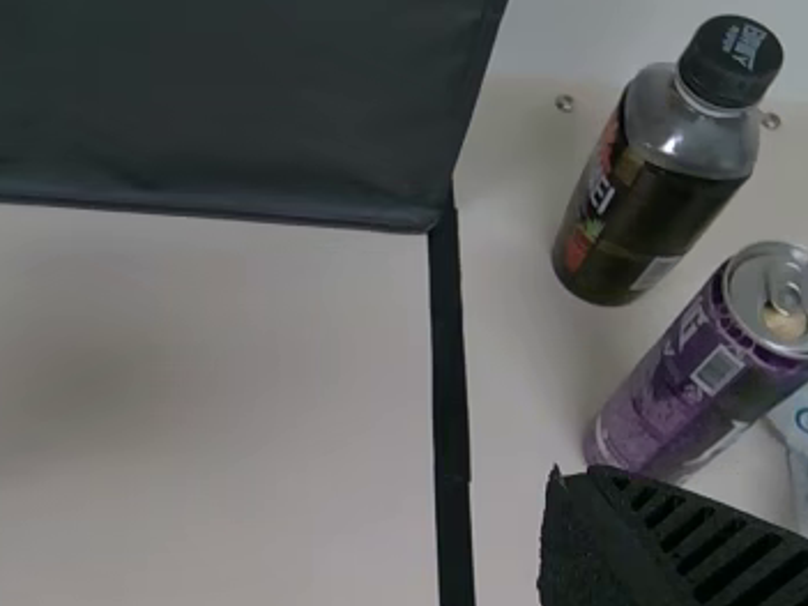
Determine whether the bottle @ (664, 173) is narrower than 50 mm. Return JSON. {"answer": false}
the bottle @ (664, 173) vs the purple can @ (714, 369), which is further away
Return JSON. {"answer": "bottle"}
